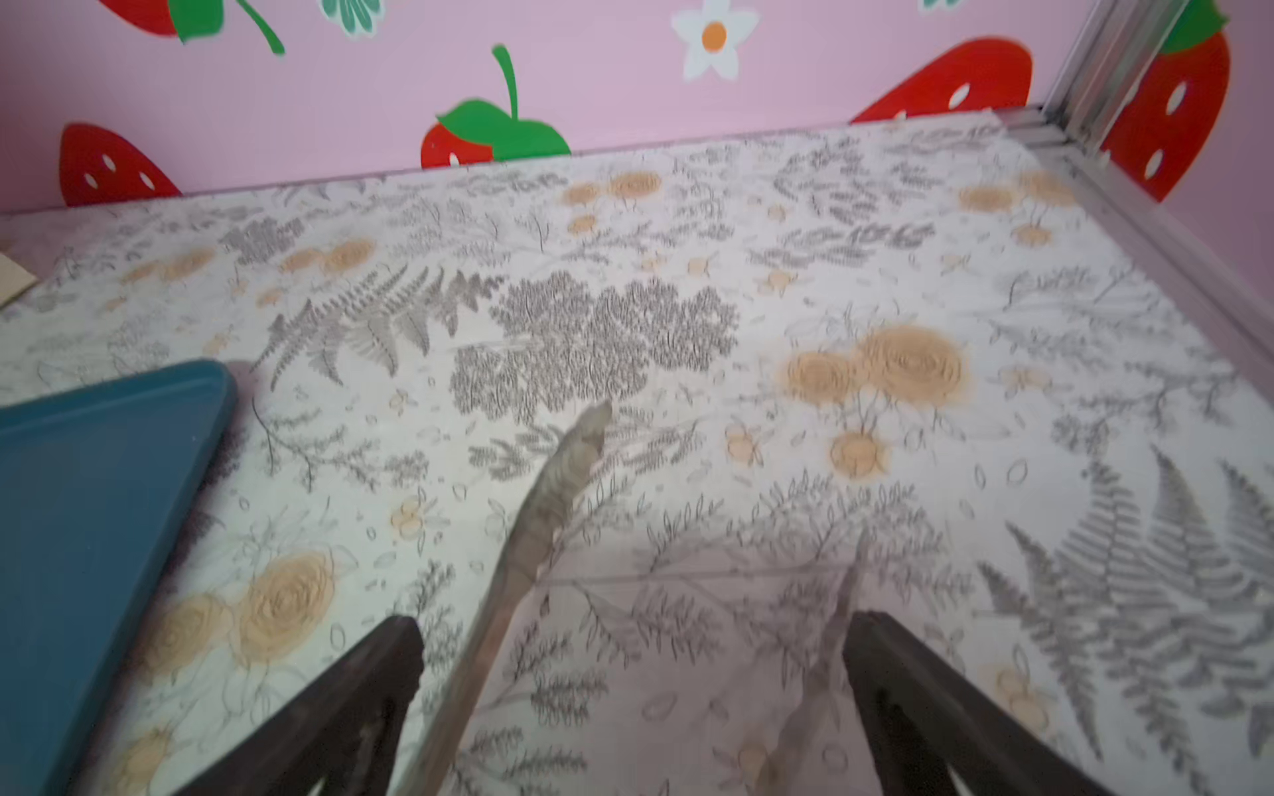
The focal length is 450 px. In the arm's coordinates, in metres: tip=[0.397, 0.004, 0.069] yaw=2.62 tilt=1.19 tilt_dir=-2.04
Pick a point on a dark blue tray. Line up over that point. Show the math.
Dark blue tray: at (108, 449)
Where the gripper would land: (654, 702)
Error right in the picture ~ -0.288 m
Error up in the picture ~ 0.110 m
Picture right, in the arm's axes = (cos(yaw), sin(yaw)) = (cos(2.62), sin(2.62)) = (-0.867, 0.498)
Picture up, in the arm's axes = (-sin(yaw), cos(yaw)) = (-0.498, -0.867)
Move = error right * picture right + error up * picture up = -0.288 * (-0.867, 0.498) + 0.110 * (-0.498, -0.867) = (0.195, -0.239) m
Target = tip + move = (0.397, 0.004) + (0.195, -0.239) = (0.592, -0.235) m
Length of the move = sqrt(0.195**2 + (-0.239)**2) = 0.308 m
Lined up to begin with (within 0.02 m)? 0.308 >= 0.02, so no
